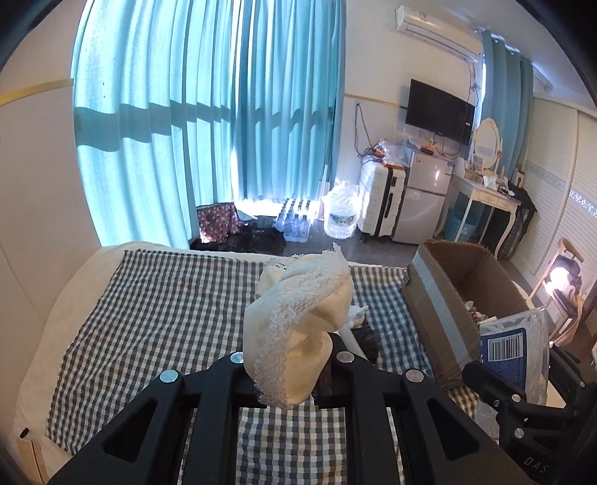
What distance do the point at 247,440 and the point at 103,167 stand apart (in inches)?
35.94

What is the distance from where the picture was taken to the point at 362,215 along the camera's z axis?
1764 millimetres

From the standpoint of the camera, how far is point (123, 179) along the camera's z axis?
70.5 cm

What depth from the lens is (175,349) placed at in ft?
1.225

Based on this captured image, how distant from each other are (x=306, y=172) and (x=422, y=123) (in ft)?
3.897

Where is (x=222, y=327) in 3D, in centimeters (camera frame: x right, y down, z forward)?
(-13.3, 14.0, 42.6)

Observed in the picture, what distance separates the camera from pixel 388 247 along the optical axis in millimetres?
1789

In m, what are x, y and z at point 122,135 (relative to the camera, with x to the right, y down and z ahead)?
(-0.656, -0.476, 0.635)

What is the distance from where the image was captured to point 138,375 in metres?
0.314

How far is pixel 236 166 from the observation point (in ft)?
6.500

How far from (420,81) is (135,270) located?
2319mm

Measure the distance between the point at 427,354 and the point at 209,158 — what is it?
1.748 m

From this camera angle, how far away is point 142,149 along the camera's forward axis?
0.761 metres

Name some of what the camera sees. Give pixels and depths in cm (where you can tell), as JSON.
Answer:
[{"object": "box", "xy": [459, 295]}, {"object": "checked cloth", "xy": [168, 317], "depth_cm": 42.9}]

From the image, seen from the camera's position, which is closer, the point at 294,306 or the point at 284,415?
the point at 294,306

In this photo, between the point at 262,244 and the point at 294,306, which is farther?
the point at 262,244

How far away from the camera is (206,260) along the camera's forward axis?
1.787ft

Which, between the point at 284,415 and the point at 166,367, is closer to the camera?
the point at 284,415
